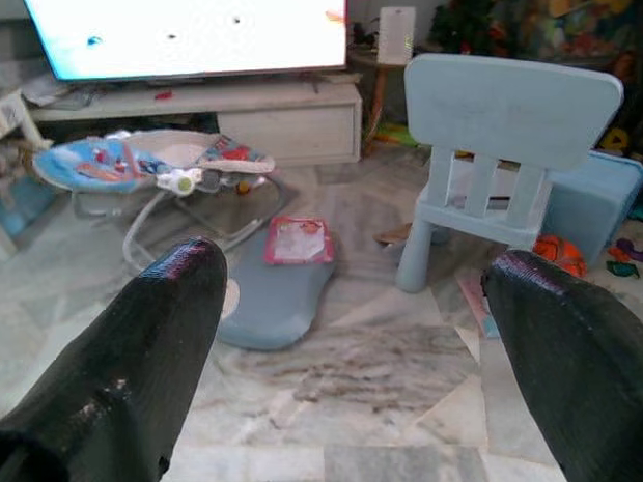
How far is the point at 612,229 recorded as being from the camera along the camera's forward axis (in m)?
1.099

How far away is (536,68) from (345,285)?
2.297ft

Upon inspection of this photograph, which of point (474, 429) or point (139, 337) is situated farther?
point (474, 429)

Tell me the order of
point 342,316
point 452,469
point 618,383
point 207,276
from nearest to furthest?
point 618,383 → point 207,276 → point 452,469 → point 342,316

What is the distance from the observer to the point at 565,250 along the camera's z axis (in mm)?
1046

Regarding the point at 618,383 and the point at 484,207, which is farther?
the point at 484,207

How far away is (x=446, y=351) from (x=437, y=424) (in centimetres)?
18.8

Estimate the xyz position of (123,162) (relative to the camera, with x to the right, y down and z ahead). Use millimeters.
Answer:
(-609, -243, 1296)

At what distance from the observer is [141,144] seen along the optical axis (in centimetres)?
136.6

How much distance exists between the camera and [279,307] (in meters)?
1.049

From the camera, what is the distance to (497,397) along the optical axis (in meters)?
0.922

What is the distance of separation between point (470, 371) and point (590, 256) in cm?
52.0

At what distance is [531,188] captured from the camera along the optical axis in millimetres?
894

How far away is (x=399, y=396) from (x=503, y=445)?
0.220m

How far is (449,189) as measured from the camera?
979 millimetres

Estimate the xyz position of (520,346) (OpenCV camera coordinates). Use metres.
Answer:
(0.042, 0.022, 0.089)

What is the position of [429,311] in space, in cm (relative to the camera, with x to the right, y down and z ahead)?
(28.5, 18.6, 111.4)

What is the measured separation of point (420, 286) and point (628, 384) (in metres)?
1.133

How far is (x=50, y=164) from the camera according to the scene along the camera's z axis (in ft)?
3.591

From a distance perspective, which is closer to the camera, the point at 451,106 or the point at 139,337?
the point at 139,337

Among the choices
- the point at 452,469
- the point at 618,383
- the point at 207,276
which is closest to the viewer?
the point at 618,383

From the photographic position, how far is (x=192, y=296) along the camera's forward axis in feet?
0.256

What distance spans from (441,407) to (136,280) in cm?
94.5
